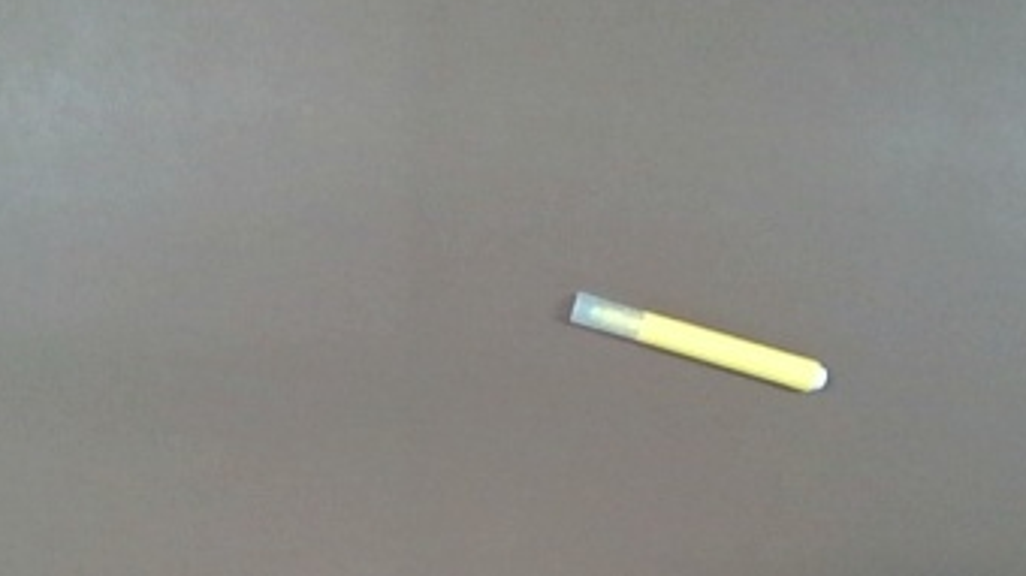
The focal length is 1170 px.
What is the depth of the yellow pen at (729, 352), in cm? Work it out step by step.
Actual span: about 13.4 cm
Edges: (573, 305), (824, 381)
Span in the image = sqrt((824 - 573)^2 + (381 - 305)^2) = 262 px
Distance = focal length * actual span / span in the image = 1170 * 13.4 / 262 = 59.8 cm
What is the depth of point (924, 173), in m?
0.58
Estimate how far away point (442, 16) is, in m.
0.58
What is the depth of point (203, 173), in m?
0.59
